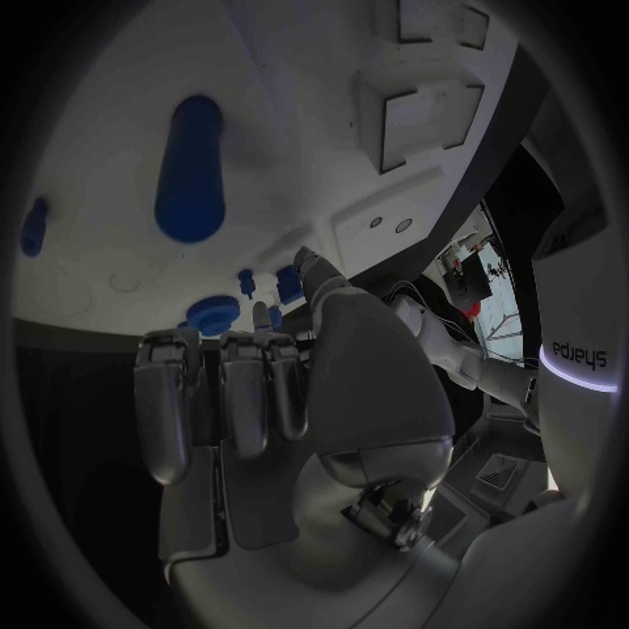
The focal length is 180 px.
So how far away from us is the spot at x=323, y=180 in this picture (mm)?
Depth: 101 mm.
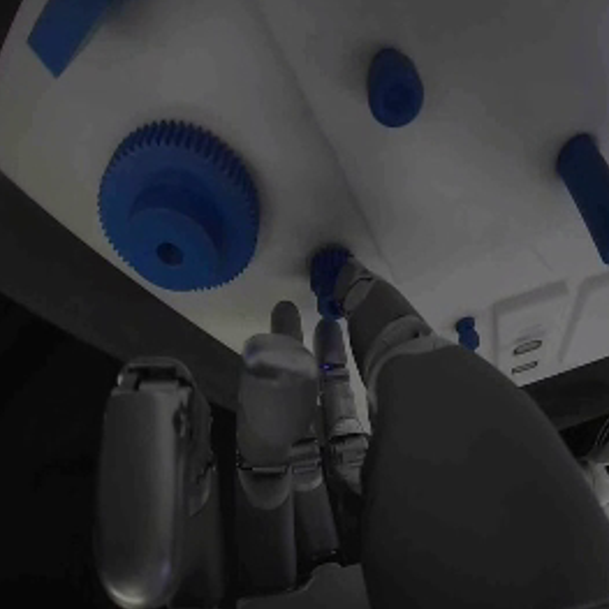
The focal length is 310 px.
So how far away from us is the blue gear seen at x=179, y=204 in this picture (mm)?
Depth: 103 mm.
